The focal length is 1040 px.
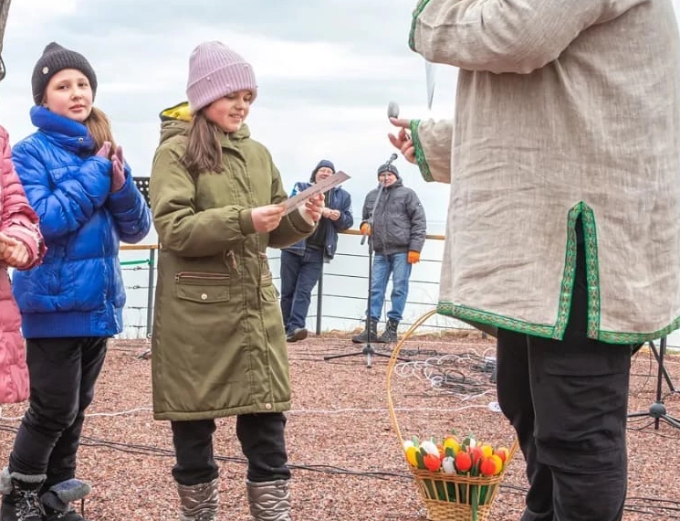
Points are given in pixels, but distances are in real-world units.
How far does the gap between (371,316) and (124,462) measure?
5.21 metres

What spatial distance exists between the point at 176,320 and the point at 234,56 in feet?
2.69

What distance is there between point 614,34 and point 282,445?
1.57m

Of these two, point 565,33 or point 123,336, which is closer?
point 565,33

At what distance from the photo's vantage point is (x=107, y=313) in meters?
3.25

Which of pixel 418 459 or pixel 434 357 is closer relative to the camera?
pixel 418 459

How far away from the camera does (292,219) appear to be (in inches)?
124

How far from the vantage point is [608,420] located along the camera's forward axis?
2.35 meters

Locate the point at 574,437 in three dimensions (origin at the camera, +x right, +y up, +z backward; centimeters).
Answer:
(51, -38, -233)

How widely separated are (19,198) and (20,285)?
0.35 metres

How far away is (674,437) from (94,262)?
12.8 ft

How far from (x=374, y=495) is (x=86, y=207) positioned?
65.9 inches

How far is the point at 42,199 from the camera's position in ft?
10.3

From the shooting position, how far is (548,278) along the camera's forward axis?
7.56 ft

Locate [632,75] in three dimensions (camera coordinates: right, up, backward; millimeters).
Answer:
(637, 405, -2319)

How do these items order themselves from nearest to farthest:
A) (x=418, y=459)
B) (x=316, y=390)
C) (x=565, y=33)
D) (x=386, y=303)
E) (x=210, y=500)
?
(x=565, y=33) < (x=210, y=500) < (x=418, y=459) < (x=316, y=390) < (x=386, y=303)

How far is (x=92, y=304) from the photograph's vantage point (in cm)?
320

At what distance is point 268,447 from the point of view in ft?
10.3

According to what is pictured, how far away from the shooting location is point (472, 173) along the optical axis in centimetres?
244

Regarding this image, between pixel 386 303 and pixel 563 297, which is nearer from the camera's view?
pixel 563 297

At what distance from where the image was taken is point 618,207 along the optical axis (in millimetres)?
2308

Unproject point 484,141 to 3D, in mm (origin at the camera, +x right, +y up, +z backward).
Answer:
(329, 274, -2411)

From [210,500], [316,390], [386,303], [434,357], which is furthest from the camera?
[386,303]
